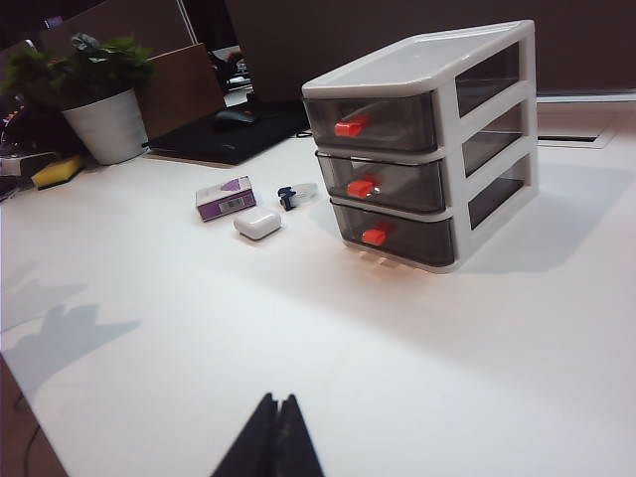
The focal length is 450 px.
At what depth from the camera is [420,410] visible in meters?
0.262

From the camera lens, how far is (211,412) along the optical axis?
0.984 feet

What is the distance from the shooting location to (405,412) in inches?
10.34

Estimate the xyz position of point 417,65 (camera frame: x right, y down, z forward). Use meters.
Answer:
(0.069, -0.126, 0.333)

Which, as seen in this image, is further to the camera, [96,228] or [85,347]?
[96,228]

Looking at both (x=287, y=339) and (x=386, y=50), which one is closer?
(x=287, y=339)

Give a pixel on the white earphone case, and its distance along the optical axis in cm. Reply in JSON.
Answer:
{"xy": [258, 226], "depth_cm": 50.1}

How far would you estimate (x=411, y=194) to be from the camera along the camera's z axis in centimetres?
34.8

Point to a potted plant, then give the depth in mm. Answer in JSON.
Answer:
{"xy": [99, 98], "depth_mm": 967}

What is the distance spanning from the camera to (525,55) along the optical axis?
36.3cm

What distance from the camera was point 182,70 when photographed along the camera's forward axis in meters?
1.109

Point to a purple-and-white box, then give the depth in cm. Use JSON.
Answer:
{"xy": [224, 197], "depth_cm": 58.3}

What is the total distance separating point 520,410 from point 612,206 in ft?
0.785

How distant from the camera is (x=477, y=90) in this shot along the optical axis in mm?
348

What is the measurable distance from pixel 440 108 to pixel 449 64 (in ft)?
0.106

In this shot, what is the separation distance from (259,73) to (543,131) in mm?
697

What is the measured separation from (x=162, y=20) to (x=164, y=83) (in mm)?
266

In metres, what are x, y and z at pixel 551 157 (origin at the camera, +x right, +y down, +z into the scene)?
(0.253, -0.089, 0.505)

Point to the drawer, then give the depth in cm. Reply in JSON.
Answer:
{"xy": [428, 138], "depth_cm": 31.4}

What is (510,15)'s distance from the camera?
2.032 ft

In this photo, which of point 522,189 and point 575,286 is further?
point 522,189
